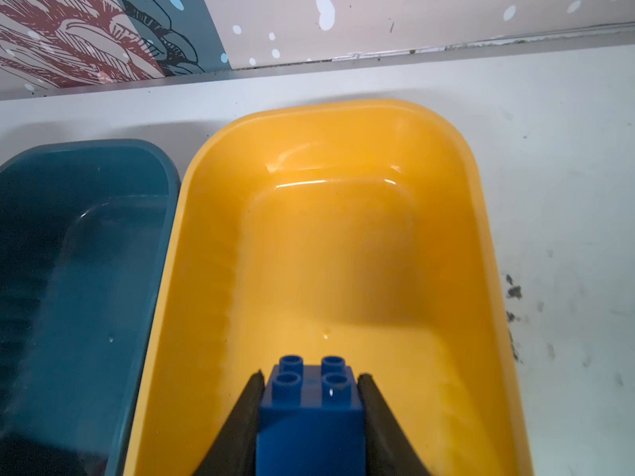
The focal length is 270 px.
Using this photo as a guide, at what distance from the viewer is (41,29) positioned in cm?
28.0

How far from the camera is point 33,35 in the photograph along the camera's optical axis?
28.5cm

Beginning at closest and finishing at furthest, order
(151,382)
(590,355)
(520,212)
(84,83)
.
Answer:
(151,382)
(590,355)
(520,212)
(84,83)

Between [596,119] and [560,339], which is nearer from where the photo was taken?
[560,339]

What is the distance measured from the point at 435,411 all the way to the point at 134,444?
0.157m

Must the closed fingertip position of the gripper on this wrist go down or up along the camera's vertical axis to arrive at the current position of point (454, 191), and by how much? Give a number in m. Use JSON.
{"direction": "up", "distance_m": 0.073}

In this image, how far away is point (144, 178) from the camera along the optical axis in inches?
8.00

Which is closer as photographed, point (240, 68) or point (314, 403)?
point (314, 403)

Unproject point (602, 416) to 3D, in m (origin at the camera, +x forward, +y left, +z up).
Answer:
(0.151, -0.156, -0.092)

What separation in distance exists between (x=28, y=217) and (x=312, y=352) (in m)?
0.243

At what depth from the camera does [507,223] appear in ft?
0.617

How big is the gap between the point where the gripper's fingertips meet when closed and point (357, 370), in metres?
0.086

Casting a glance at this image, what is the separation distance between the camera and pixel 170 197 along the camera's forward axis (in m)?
0.156

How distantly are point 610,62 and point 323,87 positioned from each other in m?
0.228

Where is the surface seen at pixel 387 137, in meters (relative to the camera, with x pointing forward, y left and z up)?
(0.169, -0.044, 0.059)

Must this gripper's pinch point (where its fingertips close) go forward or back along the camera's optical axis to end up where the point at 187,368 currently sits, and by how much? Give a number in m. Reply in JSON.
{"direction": "forward", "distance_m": 0.053}

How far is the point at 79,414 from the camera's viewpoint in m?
0.188

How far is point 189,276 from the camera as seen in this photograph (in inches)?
6.04

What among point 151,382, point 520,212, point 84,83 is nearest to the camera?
point 151,382

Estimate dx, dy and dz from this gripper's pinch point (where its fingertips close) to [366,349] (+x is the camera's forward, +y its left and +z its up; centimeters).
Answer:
(7.9, -3.5, -1.8)

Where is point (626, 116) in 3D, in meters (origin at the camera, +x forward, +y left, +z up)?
(0.198, -0.225, 0.083)

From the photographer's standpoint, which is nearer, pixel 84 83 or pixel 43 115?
pixel 43 115

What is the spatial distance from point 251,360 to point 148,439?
6.7cm

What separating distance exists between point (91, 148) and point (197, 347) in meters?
0.148

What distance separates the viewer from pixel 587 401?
6.05 inches

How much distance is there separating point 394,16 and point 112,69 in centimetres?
32.9

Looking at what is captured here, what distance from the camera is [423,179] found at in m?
0.177
